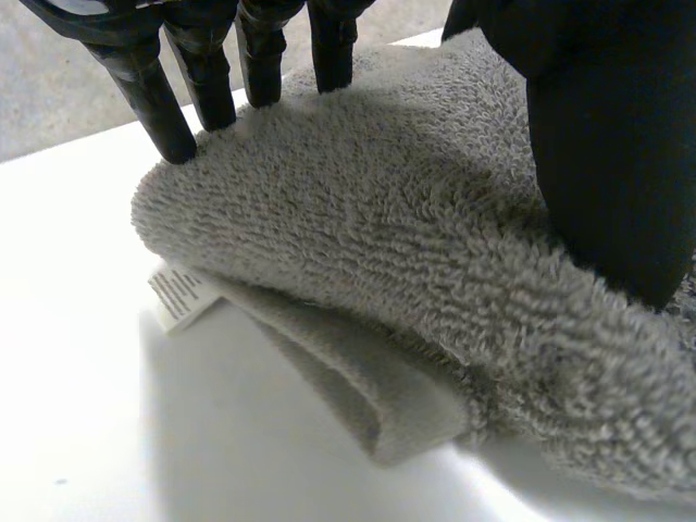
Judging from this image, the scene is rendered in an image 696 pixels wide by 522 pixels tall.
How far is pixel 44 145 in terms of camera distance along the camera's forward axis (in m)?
0.536

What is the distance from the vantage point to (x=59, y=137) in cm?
54.3

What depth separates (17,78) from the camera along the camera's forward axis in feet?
1.646

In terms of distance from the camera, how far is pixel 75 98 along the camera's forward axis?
0.539 m

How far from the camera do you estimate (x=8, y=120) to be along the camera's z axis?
510mm

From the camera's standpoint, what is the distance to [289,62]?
67.3 cm

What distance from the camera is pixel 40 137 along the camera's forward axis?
1.748ft

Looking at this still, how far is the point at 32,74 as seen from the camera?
50.7 cm

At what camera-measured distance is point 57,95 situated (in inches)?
20.74
